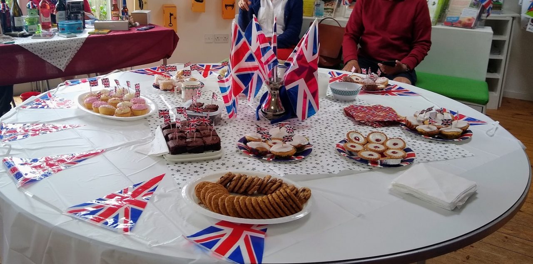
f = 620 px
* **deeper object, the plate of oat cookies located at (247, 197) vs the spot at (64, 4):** the spot at (64, 4)
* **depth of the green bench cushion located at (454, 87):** 352 cm
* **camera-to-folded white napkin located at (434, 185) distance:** 163 cm
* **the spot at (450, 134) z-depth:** 200 cm
